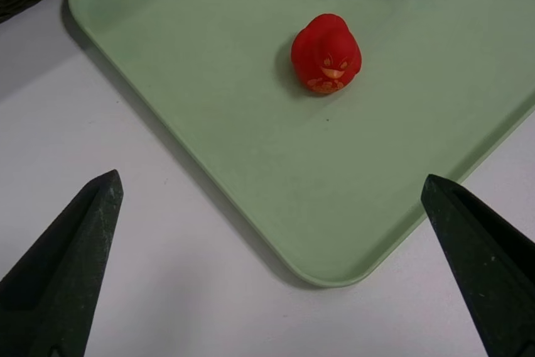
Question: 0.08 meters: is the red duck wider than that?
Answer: no

